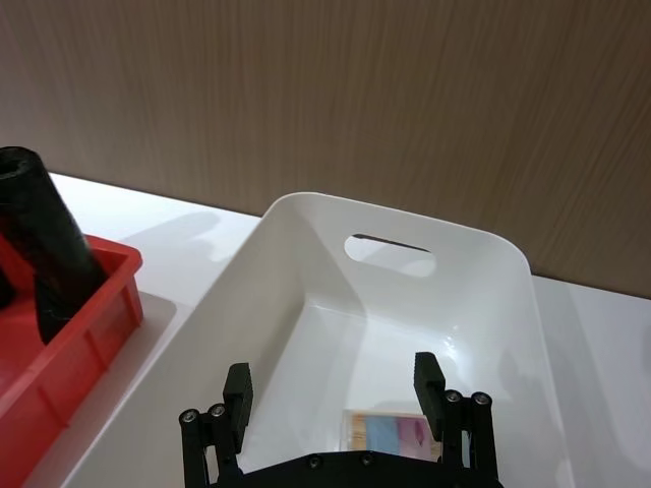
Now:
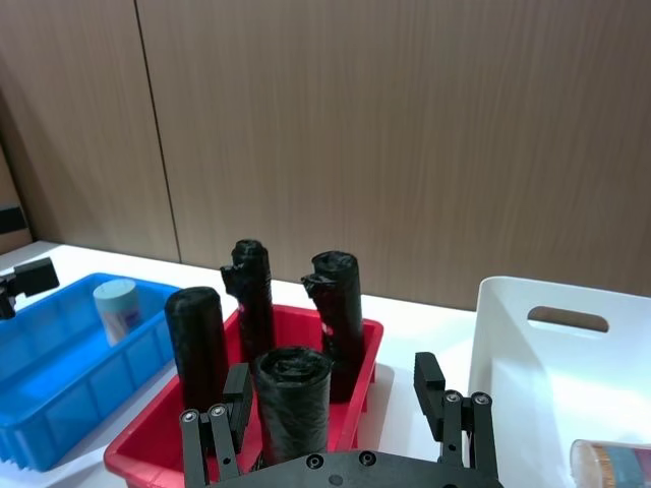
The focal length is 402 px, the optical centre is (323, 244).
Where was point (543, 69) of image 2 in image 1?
out of view
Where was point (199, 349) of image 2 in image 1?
out of view
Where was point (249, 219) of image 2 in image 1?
[18, 85]
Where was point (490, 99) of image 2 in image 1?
out of view
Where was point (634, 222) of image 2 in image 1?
[503, 125]
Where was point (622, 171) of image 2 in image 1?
[497, 50]
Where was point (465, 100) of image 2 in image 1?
out of view
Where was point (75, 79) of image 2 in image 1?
out of view
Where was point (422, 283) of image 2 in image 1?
[253, 188]
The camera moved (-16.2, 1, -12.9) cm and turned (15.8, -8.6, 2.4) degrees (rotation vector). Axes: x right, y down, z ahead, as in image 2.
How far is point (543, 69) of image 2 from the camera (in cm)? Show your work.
Match in image 1: out of view, so can't triangulate
Estimated depth ~ 45.9 cm
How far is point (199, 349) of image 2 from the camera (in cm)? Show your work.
Match in image 1: out of view, so can't triangulate
Estimated depth ~ 32.7 cm
